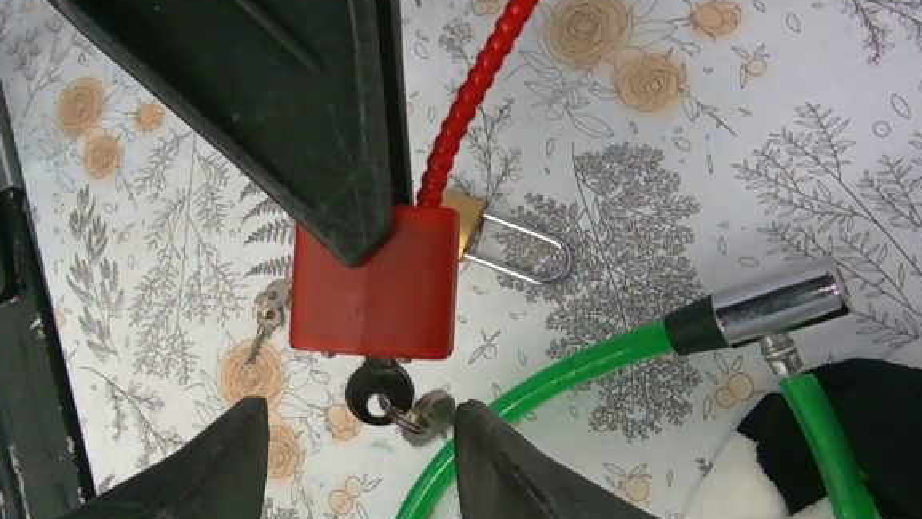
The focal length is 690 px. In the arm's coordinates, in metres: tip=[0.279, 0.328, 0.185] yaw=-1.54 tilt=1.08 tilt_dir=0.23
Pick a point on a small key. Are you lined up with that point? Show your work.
Small key: pixel (266, 313)
Going straight down, the gripper lands at: (360, 413)
Error right in the image ≈ -0.121 m
Error up in the image ≈ 0.063 m
Image right, in the arm's axes = (cos(yaw), sin(yaw)) = (cos(-1.54), sin(-1.54)) = (0.031, -1.000)
Image up, in the arm's axes = (-sin(yaw), cos(yaw)) = (1.000, 0.031)
Move = error right × image right + error up × image up = -0.121 × (0.031, -1.000) + 0.063 × (1.000, 0.031) = (0.059, 0.123) m
New position = tip + move = (0.279, 0.328) + (0.059, 0.123) = (0.338, 0.451) m
Length of the move = √(0.059² + 0.123²) = 0.136 m
Lined up (within 0.02 m)? 0.136 ≥ 0.02, so no
